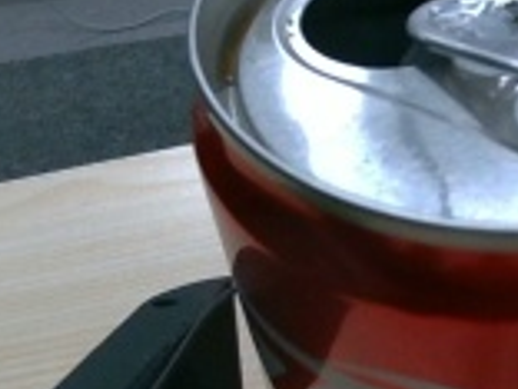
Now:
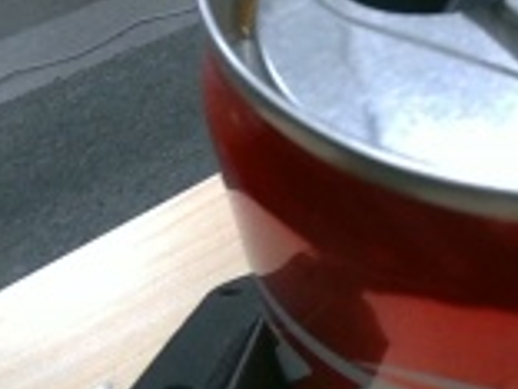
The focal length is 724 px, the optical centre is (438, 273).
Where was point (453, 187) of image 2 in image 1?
moved
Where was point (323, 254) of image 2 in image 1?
on the gripper
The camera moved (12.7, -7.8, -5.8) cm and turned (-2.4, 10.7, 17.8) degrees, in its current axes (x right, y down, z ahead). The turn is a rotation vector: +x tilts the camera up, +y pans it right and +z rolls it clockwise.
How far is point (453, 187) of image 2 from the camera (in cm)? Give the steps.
In image 1: it moved, so can't triangulate
Depth ≈ 4.8 cm
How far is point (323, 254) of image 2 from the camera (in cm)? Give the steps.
In image 1: it moves with the camera, so can't triangulate
Depth ≈ 5.7 cm
